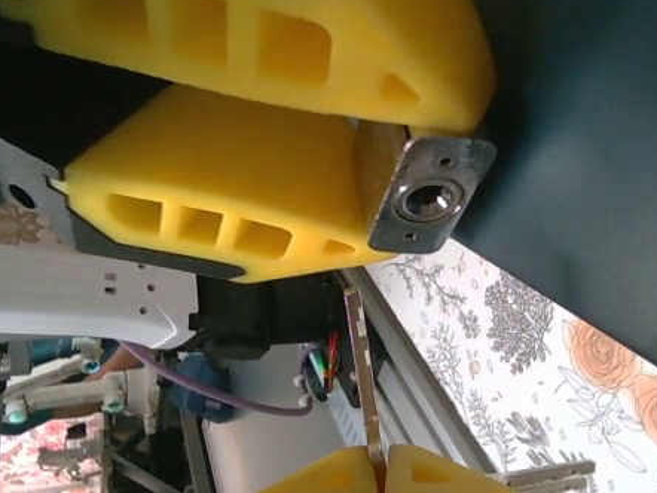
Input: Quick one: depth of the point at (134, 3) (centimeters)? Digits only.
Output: 8.1
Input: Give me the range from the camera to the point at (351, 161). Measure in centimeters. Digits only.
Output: 11.6
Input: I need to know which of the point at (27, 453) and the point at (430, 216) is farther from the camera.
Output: point at (27, 453)
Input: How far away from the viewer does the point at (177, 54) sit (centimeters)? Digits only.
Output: 8.0
